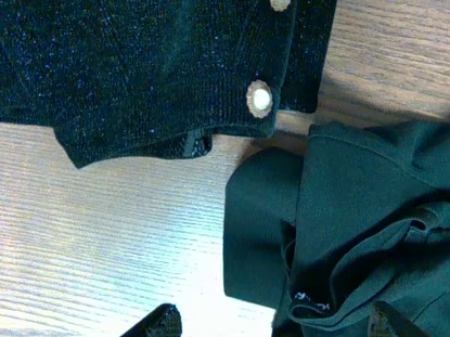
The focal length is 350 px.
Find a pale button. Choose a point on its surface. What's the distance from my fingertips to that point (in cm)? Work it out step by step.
Where the fingertips would meet: pixel (262, 320), depth ≈ 9.5 cm
Pale button: pixel (260, 99), depth ≈ 22.4 cm
Ahead = object depth - fingertip depth = 22.4 - 9.5 = 12.9 cm
Right of the fingertips ≈ -0.3 cm
Down from the fingertips ≈ -9.5 cm
Distance = √(ahead² + right² + down²) = √(12.9² + (-0.3)² + (-9.5)²) = 16.0 cm
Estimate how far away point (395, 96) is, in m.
0.289
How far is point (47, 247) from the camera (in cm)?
30.9
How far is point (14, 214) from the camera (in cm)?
30.7
